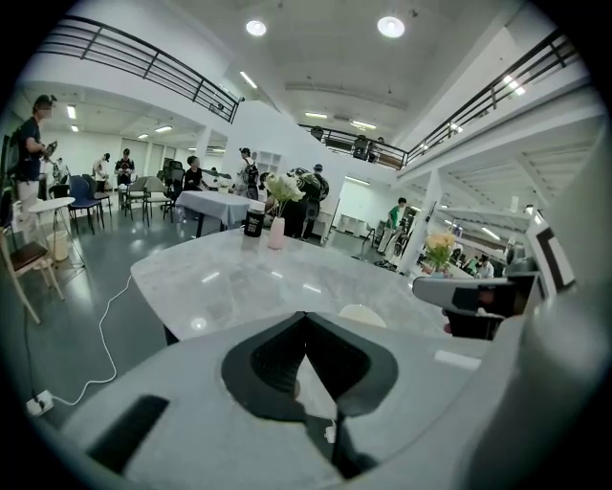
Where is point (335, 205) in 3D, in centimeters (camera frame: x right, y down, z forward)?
(75.1, -93.6, 365.3)

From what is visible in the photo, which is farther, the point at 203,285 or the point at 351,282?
the point at 351,282

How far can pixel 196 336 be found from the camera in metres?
0.169

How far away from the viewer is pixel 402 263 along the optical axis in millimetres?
2660

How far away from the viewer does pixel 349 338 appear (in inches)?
2.60

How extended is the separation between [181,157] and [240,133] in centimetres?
232.5

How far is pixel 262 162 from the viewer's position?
3576 mm

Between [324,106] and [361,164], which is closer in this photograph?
[361,164]

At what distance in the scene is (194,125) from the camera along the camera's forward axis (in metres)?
2.712

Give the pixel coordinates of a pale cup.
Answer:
(363, 313)

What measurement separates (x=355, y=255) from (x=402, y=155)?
429.5 cm

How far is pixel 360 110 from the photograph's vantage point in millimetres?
4764

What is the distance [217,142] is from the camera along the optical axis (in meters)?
3.869

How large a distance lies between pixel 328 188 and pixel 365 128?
4996 millimetres

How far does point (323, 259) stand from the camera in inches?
24.26

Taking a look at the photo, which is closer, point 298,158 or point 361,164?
point 298,158

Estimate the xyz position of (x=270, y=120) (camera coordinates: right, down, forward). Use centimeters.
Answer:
(-101.5, -342.8, 332.8)

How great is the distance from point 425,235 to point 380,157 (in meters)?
3.655
